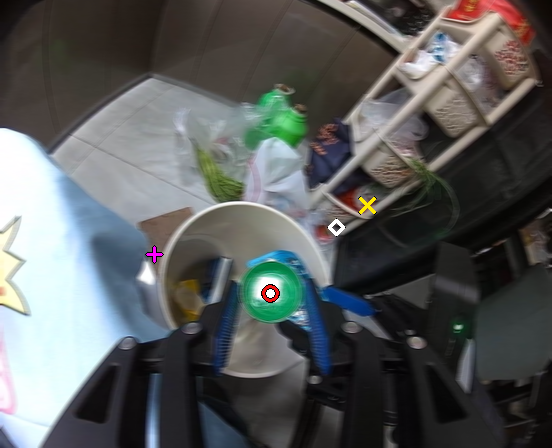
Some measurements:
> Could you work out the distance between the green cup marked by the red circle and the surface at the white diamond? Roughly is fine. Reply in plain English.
roughly 81cm
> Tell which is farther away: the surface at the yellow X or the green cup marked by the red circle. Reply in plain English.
It's the surface at the yellow X.
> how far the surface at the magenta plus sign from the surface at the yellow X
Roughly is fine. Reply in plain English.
Looks like 74cm.
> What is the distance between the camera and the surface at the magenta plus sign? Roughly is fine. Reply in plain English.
I'd estimate 40cm.
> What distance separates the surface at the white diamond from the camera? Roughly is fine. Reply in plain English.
That's 89cm.
